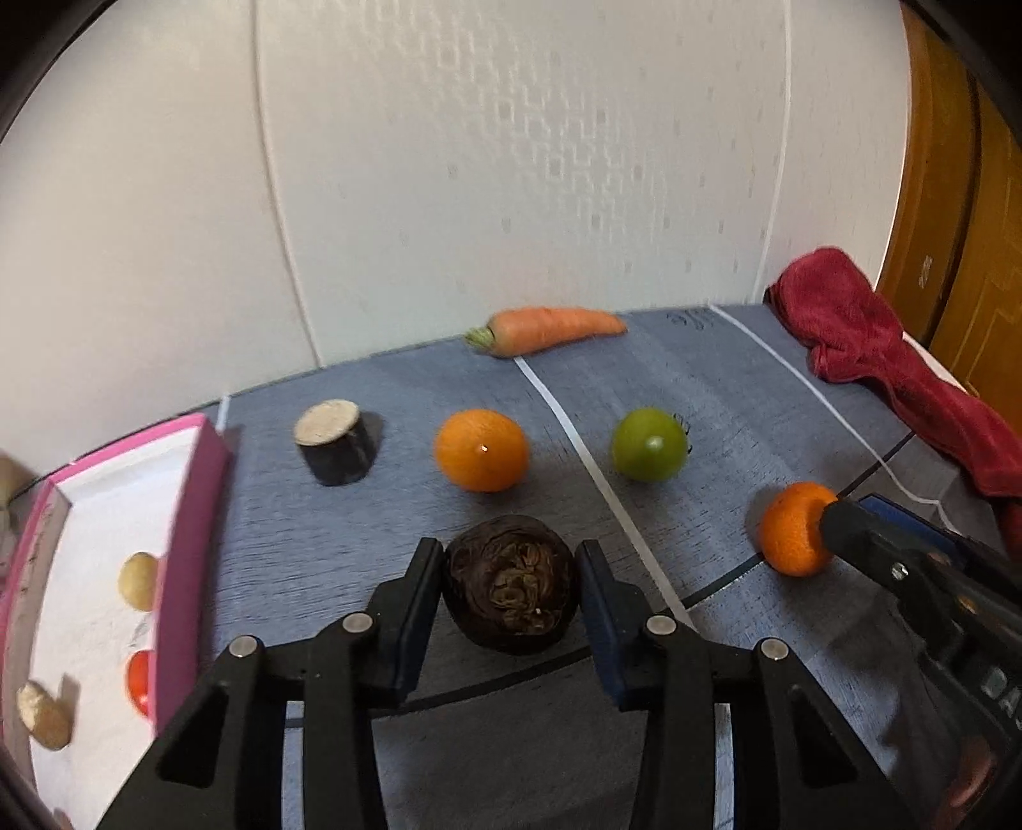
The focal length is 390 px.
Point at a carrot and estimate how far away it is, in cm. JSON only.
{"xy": [550, 329], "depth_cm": 23.1}
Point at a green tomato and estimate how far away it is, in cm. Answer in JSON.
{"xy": [650, 444], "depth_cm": 15.2}
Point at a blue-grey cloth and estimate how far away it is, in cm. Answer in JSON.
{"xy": [735, 409], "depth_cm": 20.3}
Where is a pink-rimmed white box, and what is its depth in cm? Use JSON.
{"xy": [192, 511], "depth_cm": 13.4}
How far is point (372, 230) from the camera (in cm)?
19.1
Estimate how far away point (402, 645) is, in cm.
7.2
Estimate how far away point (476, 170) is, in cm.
18.4
